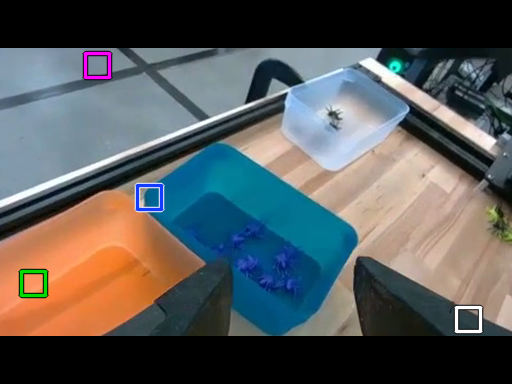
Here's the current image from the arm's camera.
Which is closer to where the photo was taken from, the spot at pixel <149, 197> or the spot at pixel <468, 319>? spot at pixel <468, 319>
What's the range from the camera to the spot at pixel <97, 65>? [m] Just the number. 2.070
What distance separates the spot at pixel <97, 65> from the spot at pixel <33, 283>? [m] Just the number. 2.040
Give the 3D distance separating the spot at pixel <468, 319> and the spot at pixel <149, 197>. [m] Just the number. 0.306
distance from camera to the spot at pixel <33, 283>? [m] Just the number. 0.309
